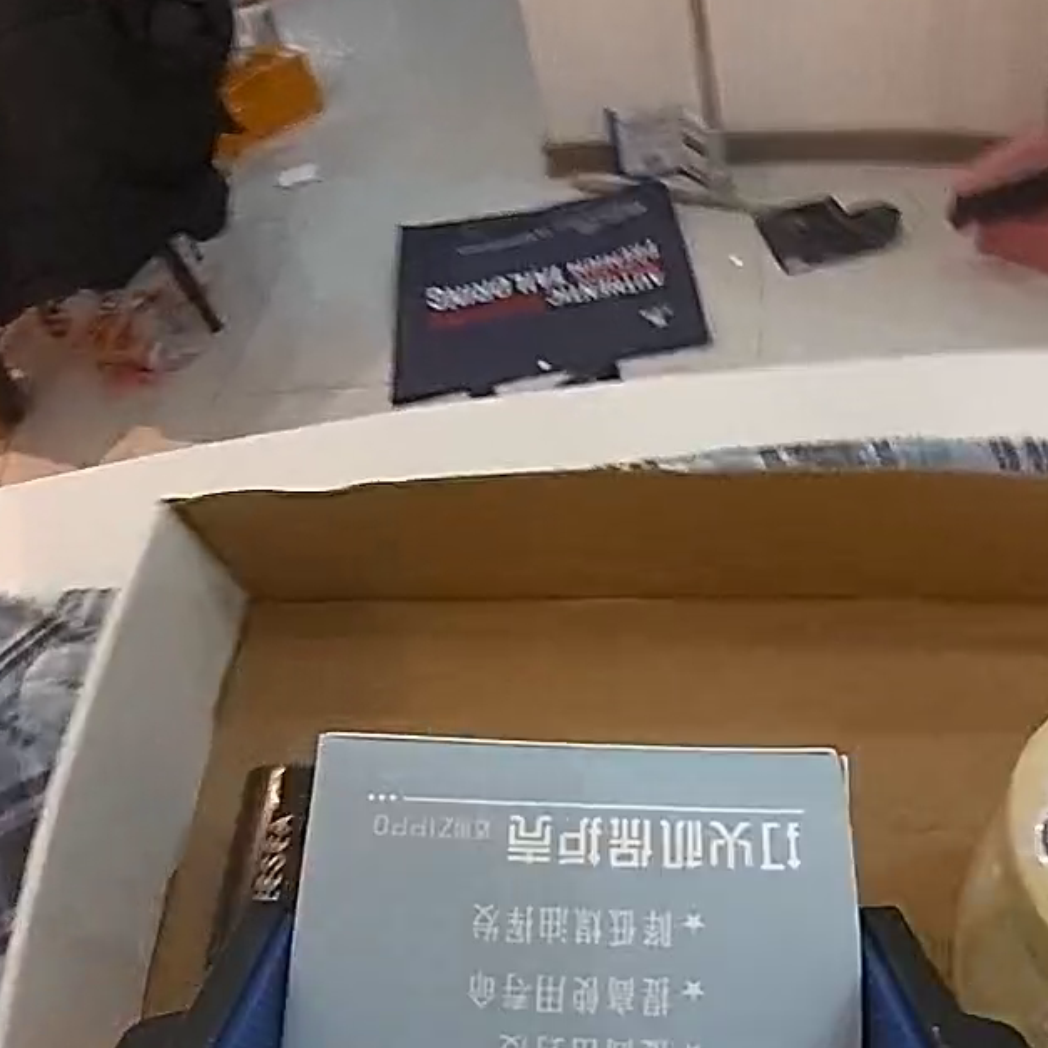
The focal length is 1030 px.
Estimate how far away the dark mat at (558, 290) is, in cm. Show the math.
Real size: about 44.3 cm
Edge pixels: (391, 329), (692, 260)
Apparent size = sqrt((692 - 391)^2 + (329 - 260)^2) = 309 px
Distance from the camera = focal length * real size / apparent size = 1030 * 44.3 / 309 = 147.7 cm
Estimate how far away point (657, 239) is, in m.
1.416
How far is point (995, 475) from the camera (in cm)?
16.9
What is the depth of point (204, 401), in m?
1.441
